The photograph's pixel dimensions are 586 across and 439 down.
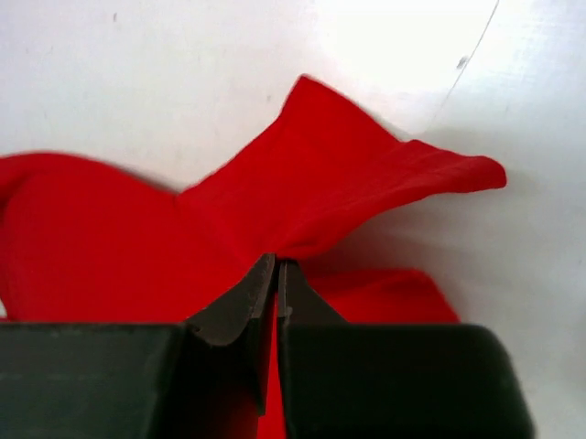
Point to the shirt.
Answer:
[339, 192]

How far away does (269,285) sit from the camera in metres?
0.111

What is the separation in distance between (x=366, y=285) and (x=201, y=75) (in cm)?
19.2

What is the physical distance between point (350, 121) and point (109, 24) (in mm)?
217

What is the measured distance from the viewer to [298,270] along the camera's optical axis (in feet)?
0.414

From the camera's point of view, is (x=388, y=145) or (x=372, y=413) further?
(x=388, y=145)

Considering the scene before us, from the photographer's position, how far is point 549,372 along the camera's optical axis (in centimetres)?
22.2

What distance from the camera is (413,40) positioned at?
0.654 feet

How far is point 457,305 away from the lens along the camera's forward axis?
234 millimetres

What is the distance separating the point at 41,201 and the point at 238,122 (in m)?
0.212

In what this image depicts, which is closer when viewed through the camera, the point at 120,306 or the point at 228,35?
the point at 228,35

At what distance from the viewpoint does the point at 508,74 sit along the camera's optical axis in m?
0.186

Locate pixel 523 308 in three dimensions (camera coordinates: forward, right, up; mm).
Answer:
(217, 141, -51)

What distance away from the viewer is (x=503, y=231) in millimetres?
209

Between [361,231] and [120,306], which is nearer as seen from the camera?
[361,231]

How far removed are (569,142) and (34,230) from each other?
42.0cm

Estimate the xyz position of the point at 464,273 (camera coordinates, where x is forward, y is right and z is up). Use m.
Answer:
(0.226, 0.109, -0.031)

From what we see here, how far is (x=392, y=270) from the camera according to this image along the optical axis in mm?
242
